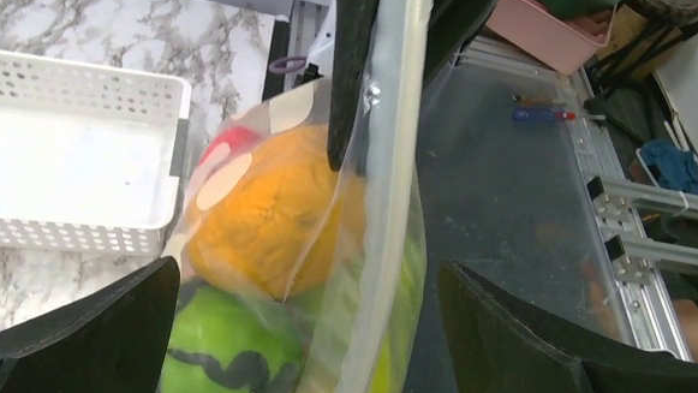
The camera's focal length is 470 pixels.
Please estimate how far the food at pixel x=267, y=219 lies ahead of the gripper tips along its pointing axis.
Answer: 2.1 centimetres
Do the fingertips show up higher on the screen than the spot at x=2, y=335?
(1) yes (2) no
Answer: 1
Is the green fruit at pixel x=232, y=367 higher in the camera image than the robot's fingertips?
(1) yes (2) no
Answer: 2
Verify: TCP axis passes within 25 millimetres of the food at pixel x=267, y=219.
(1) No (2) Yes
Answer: 2
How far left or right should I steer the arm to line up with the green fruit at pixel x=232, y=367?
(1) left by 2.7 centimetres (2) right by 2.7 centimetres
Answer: 1
